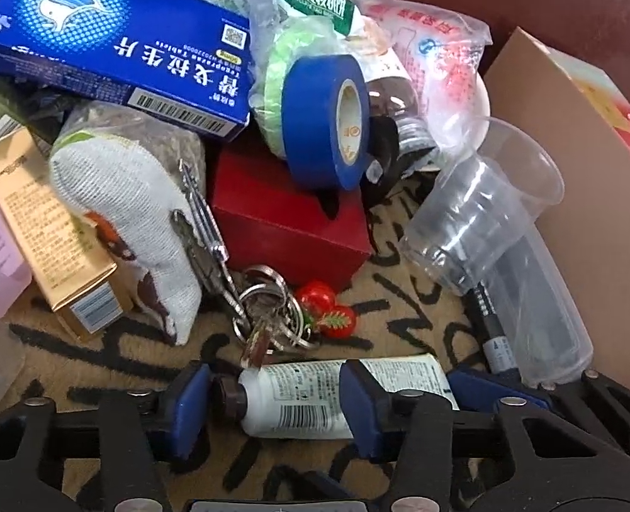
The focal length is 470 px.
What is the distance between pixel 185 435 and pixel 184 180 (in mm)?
92

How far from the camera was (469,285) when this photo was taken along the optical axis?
0.24 meters

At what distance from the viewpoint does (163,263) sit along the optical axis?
0.15 meters

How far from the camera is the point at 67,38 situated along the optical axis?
0.446ft

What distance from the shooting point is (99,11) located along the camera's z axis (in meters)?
0.14

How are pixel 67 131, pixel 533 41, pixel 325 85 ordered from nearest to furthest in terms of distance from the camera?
pixel 67 131, pixel 325 85, pixel 533 41

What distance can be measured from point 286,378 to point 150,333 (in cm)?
5.3

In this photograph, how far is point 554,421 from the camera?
0.09 meters

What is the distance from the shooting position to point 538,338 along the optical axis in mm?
219

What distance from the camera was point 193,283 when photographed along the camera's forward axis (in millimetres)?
161

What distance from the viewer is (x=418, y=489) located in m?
0.07

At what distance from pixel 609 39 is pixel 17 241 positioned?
1.507ft

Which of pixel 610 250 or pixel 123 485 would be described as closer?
pixel 123 485

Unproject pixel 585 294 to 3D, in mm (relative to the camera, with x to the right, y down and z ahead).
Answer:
(154, 21, 235)

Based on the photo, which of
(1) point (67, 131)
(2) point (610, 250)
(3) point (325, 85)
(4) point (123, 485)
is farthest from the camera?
(2) point (610, 250)

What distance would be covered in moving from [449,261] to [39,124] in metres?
0.20

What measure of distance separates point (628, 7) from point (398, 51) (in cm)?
27.2

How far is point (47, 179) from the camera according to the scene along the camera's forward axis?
0.473 feet

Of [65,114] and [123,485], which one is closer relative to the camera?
[123,485]

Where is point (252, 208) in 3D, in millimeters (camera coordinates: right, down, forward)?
(-24, -18, 179)

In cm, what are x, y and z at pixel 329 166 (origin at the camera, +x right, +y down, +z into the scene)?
(0.6, -3.4, 17.5)

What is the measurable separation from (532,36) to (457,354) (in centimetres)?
27.3
